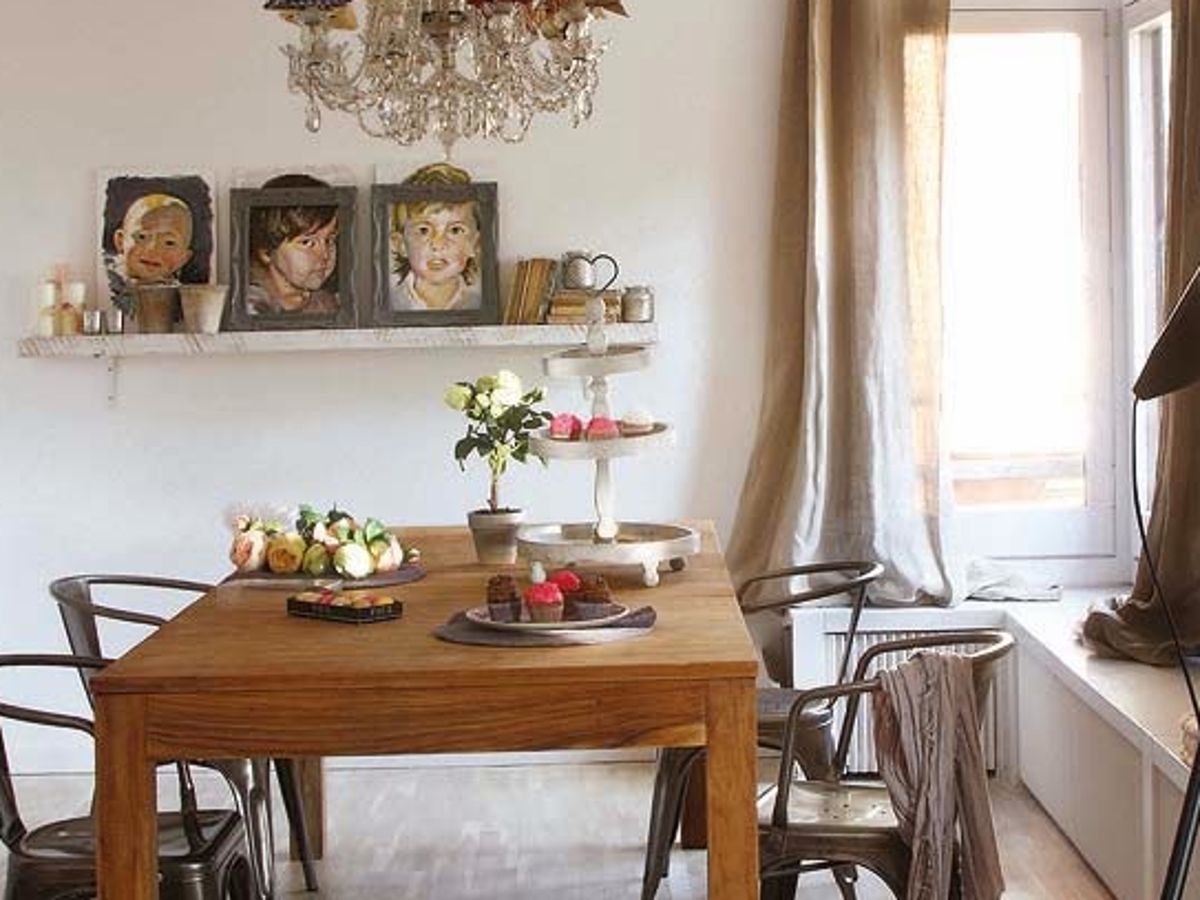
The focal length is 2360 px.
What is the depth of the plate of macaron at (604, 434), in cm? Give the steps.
Endpoints: (541, 435), (671, 433)
Actual size ≈ 28.8 cm
Size in pixels = √((671 − 541)² + (435 − 433)²) = 130 px
Distance = focal length × actual size ÷ size in pixels = 2360 × 28.8 ÷ 130 = 522.8 cm
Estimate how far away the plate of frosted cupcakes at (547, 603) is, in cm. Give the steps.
Endpoints: (472, 610), (624, 610)
Actual size ≈ 27.4 cm
Size in pixels = 624 − 472 = 152 px
Distance = focal length × actual size ÷ size in pixels = 2360 × 27.4 ÷ 152 = 425.4 cm
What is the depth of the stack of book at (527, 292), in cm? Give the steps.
Endpoints: (531, 257), (531, 326)
Actual size ≈ 20.8 cm
Size in pixels = 326 − 257 = 69 px
Distance = focal length × actual size ÷ size in pixels = 2360 × 20.8 ÷ 69 = 711.4 cm
